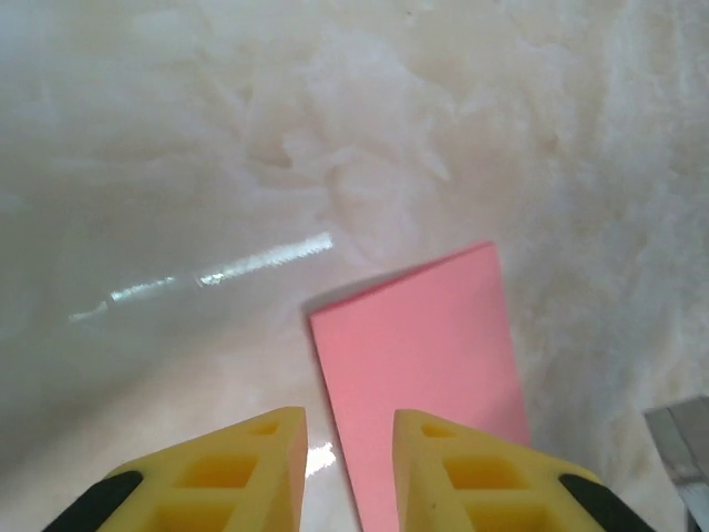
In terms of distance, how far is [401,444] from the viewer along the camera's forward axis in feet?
0.269

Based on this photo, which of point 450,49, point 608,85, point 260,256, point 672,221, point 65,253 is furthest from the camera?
point 672,221

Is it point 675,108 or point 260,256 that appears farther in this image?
point 675,108

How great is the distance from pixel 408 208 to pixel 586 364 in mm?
150

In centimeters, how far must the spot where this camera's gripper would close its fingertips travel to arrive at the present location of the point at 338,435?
4.9

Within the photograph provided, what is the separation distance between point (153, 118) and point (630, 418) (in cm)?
30.2

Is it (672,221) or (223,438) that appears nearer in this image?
(223,438)

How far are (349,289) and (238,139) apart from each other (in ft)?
0.185

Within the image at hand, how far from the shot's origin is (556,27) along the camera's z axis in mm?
215

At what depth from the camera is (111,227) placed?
0.100 m

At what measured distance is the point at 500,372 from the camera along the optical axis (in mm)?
188

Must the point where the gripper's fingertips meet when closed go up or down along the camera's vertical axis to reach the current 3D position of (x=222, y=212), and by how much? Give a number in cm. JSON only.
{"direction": "up", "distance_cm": 5.0}

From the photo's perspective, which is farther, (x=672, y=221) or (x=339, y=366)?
(x=672, y=221)

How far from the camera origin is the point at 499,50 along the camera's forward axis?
18.7 cm

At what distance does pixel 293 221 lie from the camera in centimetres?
12.8

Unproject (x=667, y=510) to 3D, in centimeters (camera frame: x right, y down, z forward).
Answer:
(22.2, 16.7, 30.0)

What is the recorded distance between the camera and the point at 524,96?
198mm

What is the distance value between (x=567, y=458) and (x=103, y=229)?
9.23 inches

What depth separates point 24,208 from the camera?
0.091m

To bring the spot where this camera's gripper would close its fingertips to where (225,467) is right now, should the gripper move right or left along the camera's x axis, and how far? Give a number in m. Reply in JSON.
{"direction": "left", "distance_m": 0.021}

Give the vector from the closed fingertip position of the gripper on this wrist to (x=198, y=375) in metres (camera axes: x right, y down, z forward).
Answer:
(-0.039, -0.007, 0.019)

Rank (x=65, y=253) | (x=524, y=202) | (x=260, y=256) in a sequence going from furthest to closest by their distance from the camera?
(x=524, y=202) > (x=260, y=256) > (x=65, y=253)

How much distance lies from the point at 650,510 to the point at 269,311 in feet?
1.010

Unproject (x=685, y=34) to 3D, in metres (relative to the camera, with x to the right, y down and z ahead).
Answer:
(0.248, -0.173, 0.318)

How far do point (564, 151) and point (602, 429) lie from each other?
0.512 ft

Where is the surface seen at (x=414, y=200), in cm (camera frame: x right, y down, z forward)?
(2.4, -2.5, 15.7)

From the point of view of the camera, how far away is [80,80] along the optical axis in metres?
0.096
